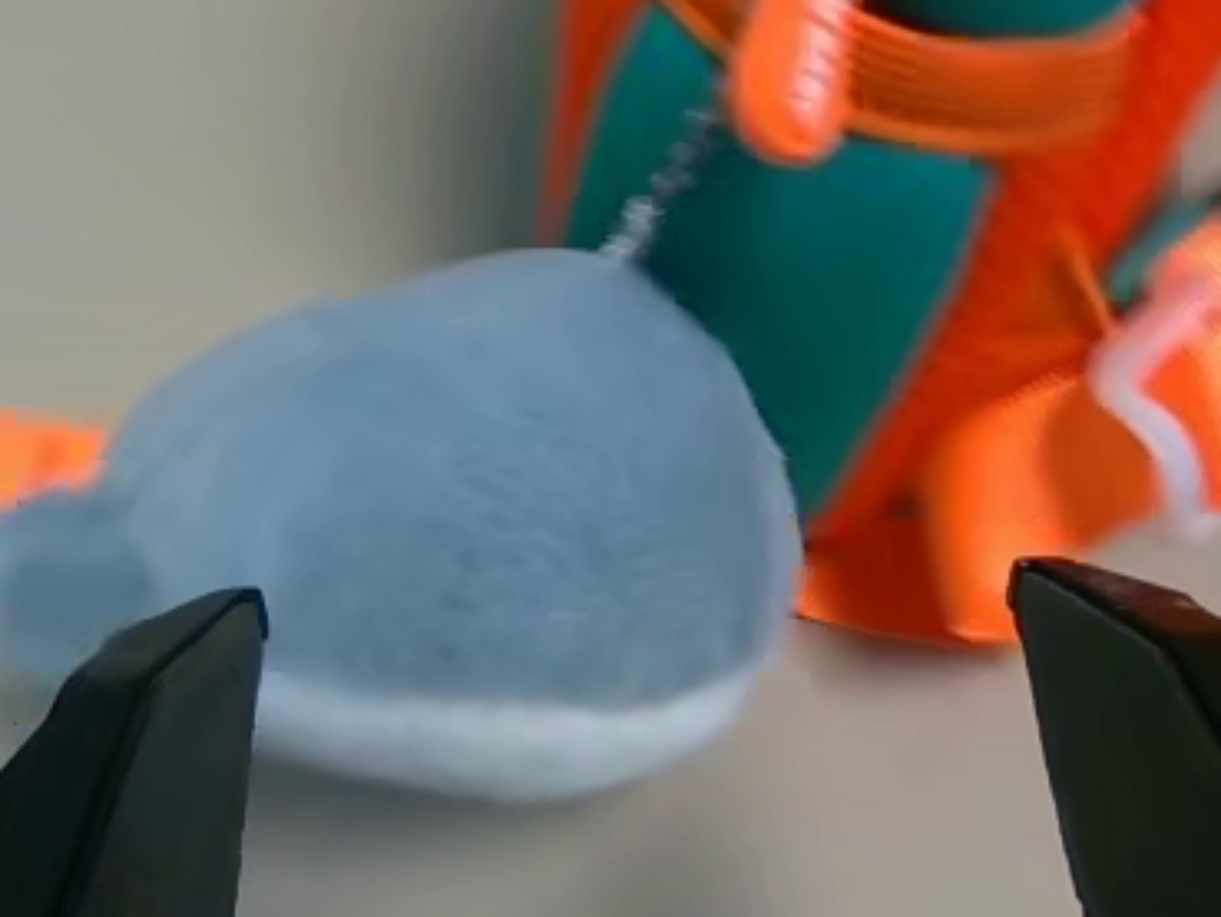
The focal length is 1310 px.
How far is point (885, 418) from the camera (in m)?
0.186
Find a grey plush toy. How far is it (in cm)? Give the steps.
Pixel: (435, 514)
Edges: (295, 313), (433, 793)
Apparent span = sqrt((433 - 295)^2 + (793 - 313)^2) = 499 px
Real span: about 6.2 cm
Depth = focal length * real span / apparent span = 1310 * 6.2 / 499 = 16.3 cm
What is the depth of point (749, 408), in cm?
17.0
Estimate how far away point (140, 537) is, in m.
0.161
